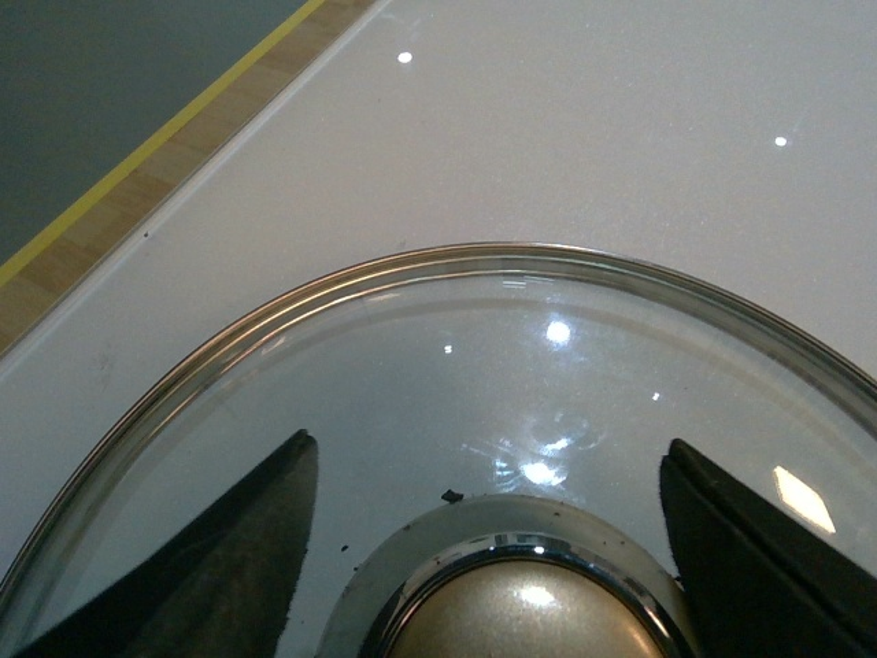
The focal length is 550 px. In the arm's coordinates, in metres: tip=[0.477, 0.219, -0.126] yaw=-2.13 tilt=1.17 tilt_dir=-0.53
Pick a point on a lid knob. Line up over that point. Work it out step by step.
Lid knob: pixel (528, 617)
Going straight down, the gripper lands at: (481, 540)
Offset right in the image ≈ 0.004 m
Offset up in the image ≈ -0.031 m
Image right, in the arm's axes = (cos(yaw), sin(yaw)) = (cos(-2.13), sin(-2.13)) = (-0.531, -0.848)
Image up, in the arm's axes = (-sin(yaw), cos(yaw)) = (0.848, -0.531)
Move = offset right × image right + offset up × image up = 0.004 × (-0.531, -0.848) + (-0.031) × (0.848, -0.531) = (-0.028, 0.013) m
New position = tip + move = (0.477, 0.219) + (-0.028, 0.013) = (0.449, 0.232) m
Distance to move = √((-0.028)² + 0.013²) = 0.031 m
Lined up to begin with (within 0.02 m)? 0.031 ≥ 0.02, so no
